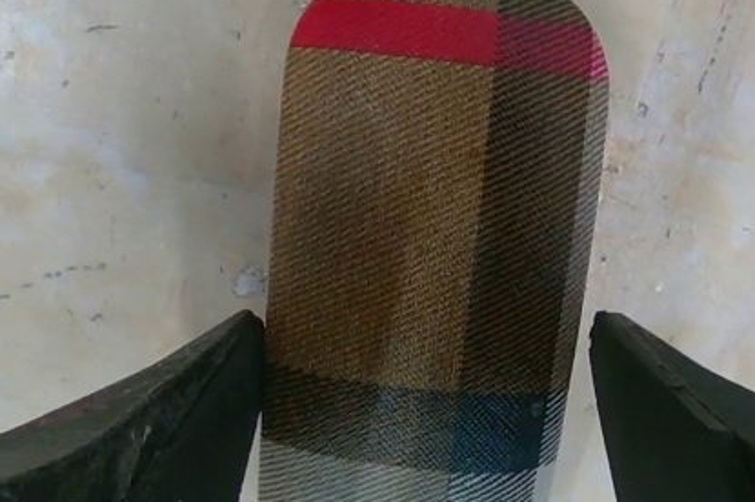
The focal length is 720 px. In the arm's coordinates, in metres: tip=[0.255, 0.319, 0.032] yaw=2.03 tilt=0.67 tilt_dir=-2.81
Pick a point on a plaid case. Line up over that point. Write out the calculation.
Plaid case: pixel (441, 144)
Spot straight below the gripper: (433, 324)
Error right in the image ~ -0.001 m
Error up in the image ~ 0.039 m
Image right, in the arm's axes = (cos(yaw), sin(yaw)) = (cos(2.03), sin(2.03)) = (-0.443, 0.896)
Image up, in the arm's axes = (-sin(yaw), cos(yaw)) = (-0.896, -0.443)
Move = error right * image right + error up * image up = -0.001 * (-0.443, 0.896) + 0.039 * (-0.896, -0.443) = (-0.035, -0.018) m
Goal = tip + move = (0.255, 0.319) + (-0.035, -0.018) = (0.220, 0.301) m
Length of the move = sqrt((-0.035)**2 + (-0.018)**2) = 0.039 m
Lined up to begin with (within 0.02 m)? 0.039 >= 0.02, so no
